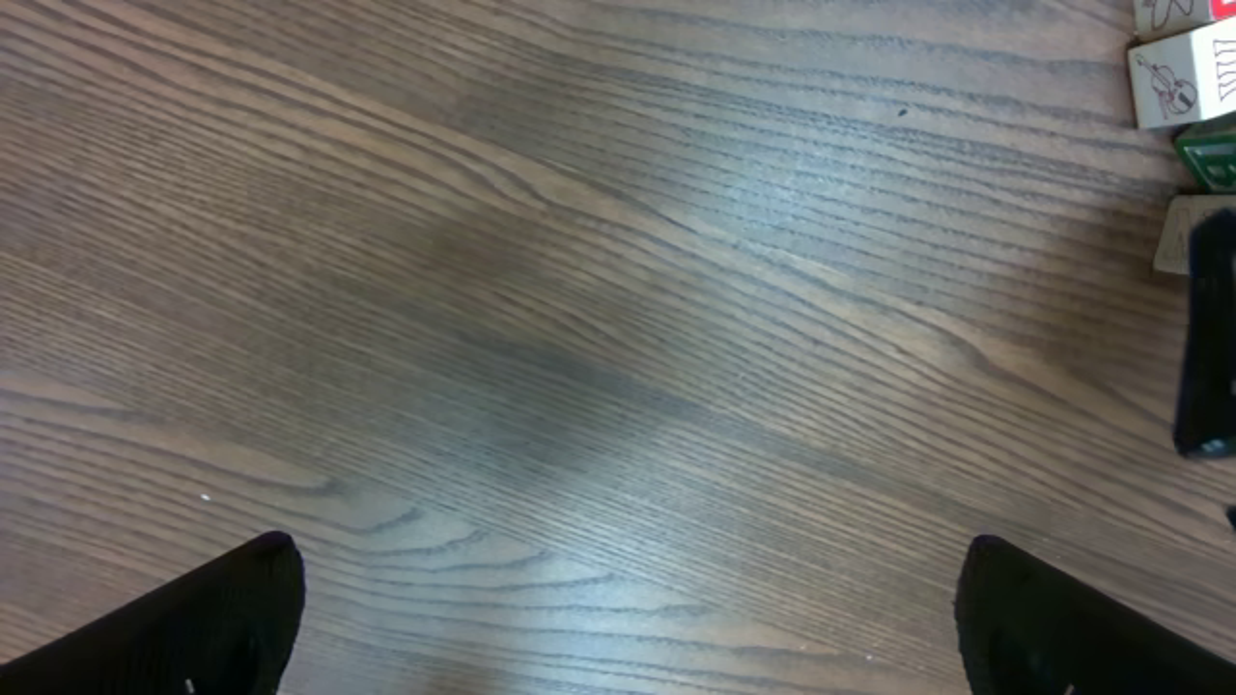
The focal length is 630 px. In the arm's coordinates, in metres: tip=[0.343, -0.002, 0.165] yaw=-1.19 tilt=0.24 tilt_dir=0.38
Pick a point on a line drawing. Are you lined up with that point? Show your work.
Line drawing: at (1179, 93)
Spot straight below the gripper: (618, 342)
Gap right in the image ~ 0.198 m
Gap up in the image ~ 0.096 m
Image right, in the arm's axes = (cos(yaw), sin(yaw)) = (cos(-1.19), sin(-1.19)) = (0.372, -0.928)
Image up, in the arm's axes = (-sin(yaw), cos(yaw)) = (0.928, 0.372)
Move = gap right * image right + gap up * image up = 0.198 * (0.372, -0.928) + 0.096 * (0.928, 0.372) = (0.163, -0.148) m
Target = tip + move = (0.343, -0.002) + (0.163, -0.148) = (0.506, -0.150) m
Distance to move = sqrt(0.163**2 + (-0.148)**2) = 0.220 m
Lined up (within 0.02 m)? 0.220 >= 0.02, so no
